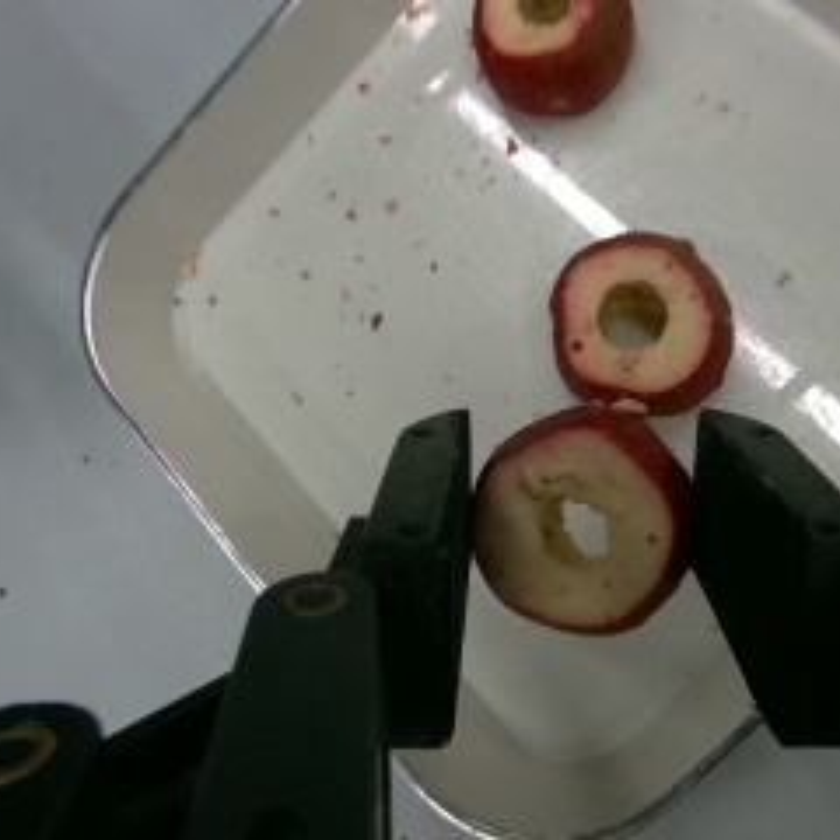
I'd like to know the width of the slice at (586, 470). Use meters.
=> 0.023 meters wide.
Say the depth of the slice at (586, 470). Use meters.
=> About 0.083 meters from the camera.
